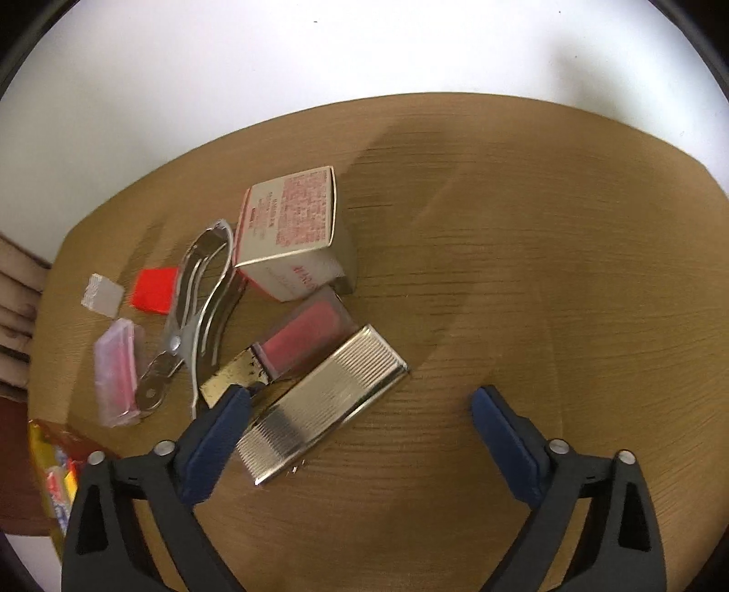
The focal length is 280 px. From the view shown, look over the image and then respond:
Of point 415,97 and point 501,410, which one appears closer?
point 501,410

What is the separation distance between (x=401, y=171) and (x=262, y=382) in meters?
0.15

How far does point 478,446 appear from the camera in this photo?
0.12m

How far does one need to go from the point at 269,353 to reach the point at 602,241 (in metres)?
0.21

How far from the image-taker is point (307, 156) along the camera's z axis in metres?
0.20

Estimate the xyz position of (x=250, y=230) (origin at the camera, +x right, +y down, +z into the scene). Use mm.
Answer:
(-50, -35, 111)

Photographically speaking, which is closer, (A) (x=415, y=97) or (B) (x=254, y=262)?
(B) (x=254, y=262)

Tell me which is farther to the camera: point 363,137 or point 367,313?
point 363,137

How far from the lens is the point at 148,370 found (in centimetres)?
13.5

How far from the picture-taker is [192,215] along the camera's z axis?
20.4 cm

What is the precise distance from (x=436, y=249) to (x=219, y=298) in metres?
0.12

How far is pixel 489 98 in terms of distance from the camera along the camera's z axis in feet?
0.61

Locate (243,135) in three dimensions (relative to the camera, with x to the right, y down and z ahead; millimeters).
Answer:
(-124, -181, 227)

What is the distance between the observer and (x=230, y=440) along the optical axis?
87 mm

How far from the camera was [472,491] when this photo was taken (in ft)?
0.36

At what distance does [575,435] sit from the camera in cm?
10.6

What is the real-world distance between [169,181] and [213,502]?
0.32 metres

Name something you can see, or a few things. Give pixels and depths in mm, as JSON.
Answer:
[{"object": "printed carton", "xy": [292, 228], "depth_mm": 109}, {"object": "ribbed silver case", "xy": [319, 405], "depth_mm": 112}, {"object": "red-and-gold case", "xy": [296, 342], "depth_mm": 122}]
